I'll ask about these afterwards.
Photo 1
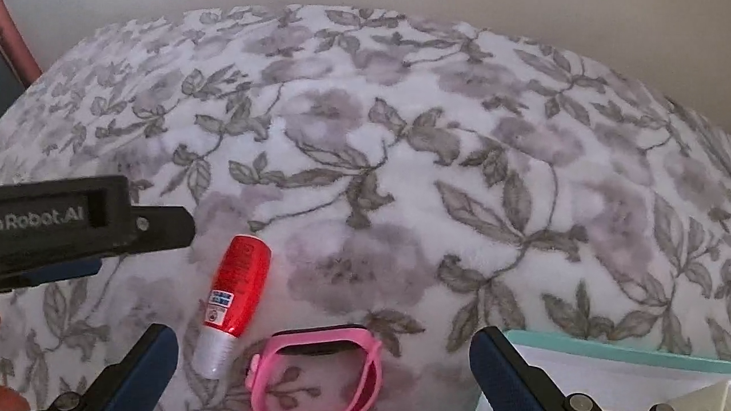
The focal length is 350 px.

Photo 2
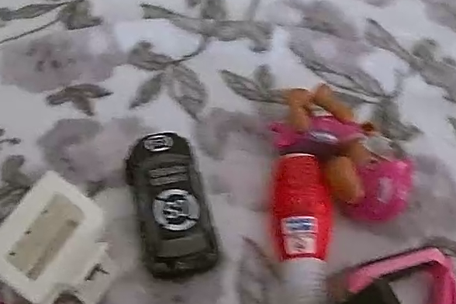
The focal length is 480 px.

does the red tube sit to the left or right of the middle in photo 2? Right
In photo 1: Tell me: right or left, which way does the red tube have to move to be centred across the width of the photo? Right
